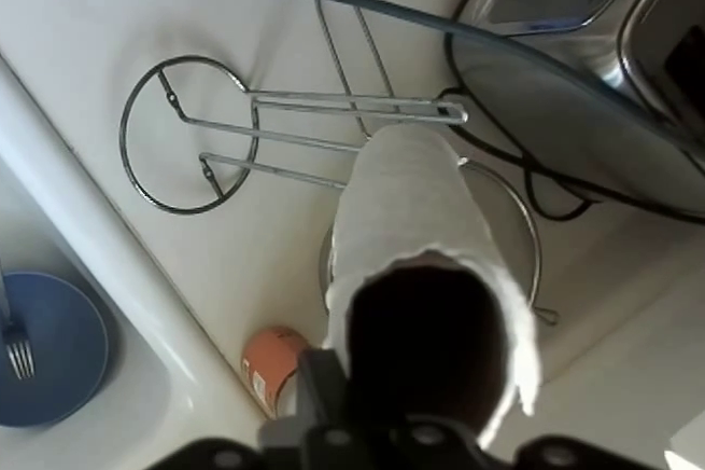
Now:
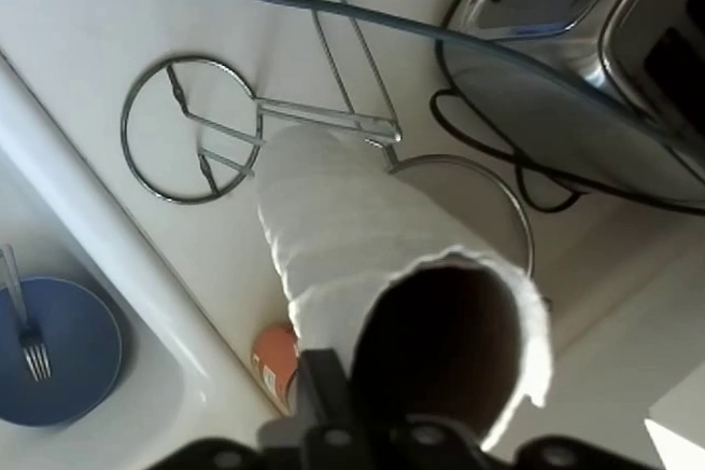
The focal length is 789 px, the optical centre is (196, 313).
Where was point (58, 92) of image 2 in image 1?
[45, 76]
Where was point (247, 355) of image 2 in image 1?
[236, 359]
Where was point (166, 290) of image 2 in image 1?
[154, 289]
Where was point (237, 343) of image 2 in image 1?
[227, 347]
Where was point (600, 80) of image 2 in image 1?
[617, 80]
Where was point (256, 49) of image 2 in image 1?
[256, 38]
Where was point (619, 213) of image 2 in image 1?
[631, 224]
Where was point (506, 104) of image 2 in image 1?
[517, 104]
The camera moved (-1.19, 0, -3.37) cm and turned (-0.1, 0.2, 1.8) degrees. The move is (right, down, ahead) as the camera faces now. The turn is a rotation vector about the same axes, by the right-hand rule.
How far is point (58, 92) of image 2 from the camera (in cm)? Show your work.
Same point in image 1: (45, 76)
Lens distortion: small
With the camera's turn undone = (45, 76) rotated by (0.1, -0.2, -1.8) degrees = (35, 79)
Shift in x = 35 - 58 = -23 px
Pixels from centre = 35 - 196 = -161 px
Depth = (focal length · move right - pixels from centre · move ahead) / shift = (789 · (-1.19) - (-161) · (-3.37)) / (-23) = (-938.91 - 542.57) / (-23) = -1481.48 / (-23) = 64.4 cm
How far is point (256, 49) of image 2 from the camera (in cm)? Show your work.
Same point in image 1: (256, 38)
Lens distortion: small
With the camera's turn undone = (256, 38) rotated by (0.1, -0.2, -1.8) degrees = (245, 35)
Shift in y = 35 - 49 = -14 px
Pixels from centre = 35 - 313 = -278 px
Depth = (focal length · move down - pixels from centre · move ahead) / shift = (789 · 0 - (-278) · (-3.37)) / (-14) = (0 - 936.86) / (-14) = -936.86 / (-14) = 66.9 cm
